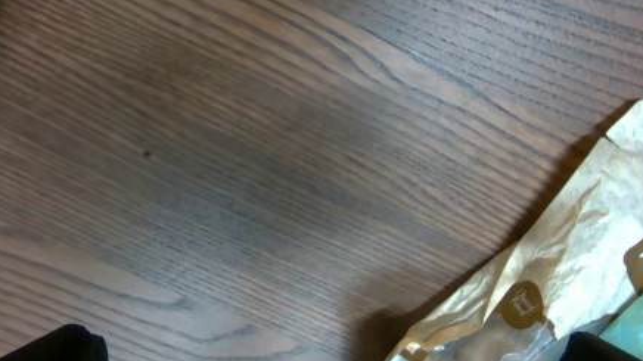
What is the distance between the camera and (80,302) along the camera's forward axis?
258 millimetres

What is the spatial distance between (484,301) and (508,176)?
63mm

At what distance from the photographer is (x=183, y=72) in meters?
0.224

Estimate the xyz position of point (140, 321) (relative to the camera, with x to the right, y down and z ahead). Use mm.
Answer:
(-99, 77, 261)

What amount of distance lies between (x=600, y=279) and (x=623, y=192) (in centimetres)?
4.4

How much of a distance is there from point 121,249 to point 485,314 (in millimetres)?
187

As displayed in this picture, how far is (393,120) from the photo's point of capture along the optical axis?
9.04 inches

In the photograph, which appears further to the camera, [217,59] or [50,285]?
[50,285]

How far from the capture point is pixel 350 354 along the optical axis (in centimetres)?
26.6

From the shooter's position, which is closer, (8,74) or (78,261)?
(8,74)

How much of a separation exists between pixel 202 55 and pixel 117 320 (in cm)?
15.1

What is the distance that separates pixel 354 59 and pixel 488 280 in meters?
0.128

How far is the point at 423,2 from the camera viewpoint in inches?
8.45

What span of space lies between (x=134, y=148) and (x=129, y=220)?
0.126ft

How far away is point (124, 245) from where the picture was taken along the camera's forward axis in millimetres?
249

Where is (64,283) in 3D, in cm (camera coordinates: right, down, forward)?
(-13.7, 5.5, 25.5)

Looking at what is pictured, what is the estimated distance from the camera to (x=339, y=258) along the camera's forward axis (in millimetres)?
250

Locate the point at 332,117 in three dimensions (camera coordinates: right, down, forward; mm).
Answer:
(5, -30, 229)

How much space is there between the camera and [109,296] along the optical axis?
25.7 centimetres

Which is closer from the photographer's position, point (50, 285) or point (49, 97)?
point (49, 97)

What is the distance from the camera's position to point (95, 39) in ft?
0.720
